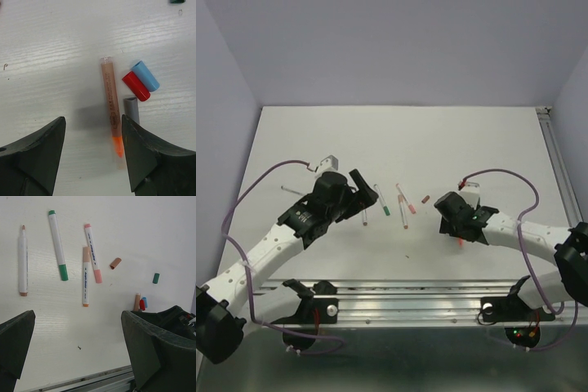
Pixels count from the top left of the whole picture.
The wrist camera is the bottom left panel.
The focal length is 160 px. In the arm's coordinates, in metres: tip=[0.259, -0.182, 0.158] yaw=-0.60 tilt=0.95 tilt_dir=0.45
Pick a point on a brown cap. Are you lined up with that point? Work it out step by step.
Brown cap: at (115, 263)
Spot straight below the gripper: (30, 298)
Error right in the picture ≈ 0.193 m
Error up in the picture ≈ 0.067 m
Picture right, in the arm's axes = (cos(yaw), sin(yaw)) = (cos(-0.60), sin(-0.60)) = (0.825, -0.565)
Picture up, in the arm's axes = (-sin(yaw), cos(yaw)) = (0.565, 0.825)
Move = error right × picture right + error up × picture up = 0.193 × (0.825, -0.565) + 0.067 × (0.565, 0.825) = (0.197, -0.054) m
Goal = tip + move = (0.259, -0.182) + (0.197, -0.054) = (0.456, -0.236) m
Distance to move = √(0.197² + (-0.054)²) = 0.204 m
Lined up (within 0.02 m)? 0.204 ≥ 0.02, so no
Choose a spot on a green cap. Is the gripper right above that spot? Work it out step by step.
Green cap: at (156, 277)
Spot straight below the gripper: (30, 298)
Error right in the picture ≈ 0.364 m
Error up in the picture ≈ 0.033 m
Picture right, in the arm's axes = (cos(yaw), sin(yaw)) = (cos(-0.60), sin(-0.60)) = (0.825, -0.565)
Picture up, in the arm's axes = (-sin(yaw), cos(yaw)) = (0.565, 0.825)
Move = error right × picture right + error up × picture up = 0.364 × (0.825, -0.565) + 0.033 × (0.565, 0.825) = (0.319, -0.178) m
Goal = tip + move = (0.259, -0.182) + (0.319, -0.178) = (0.578, -0.360) m
Distance to move = √(0.319² + (-0.178)²) = 0.365 m
Lined up (within 0.02 m)? 0.365 ≥ 0.02, so no
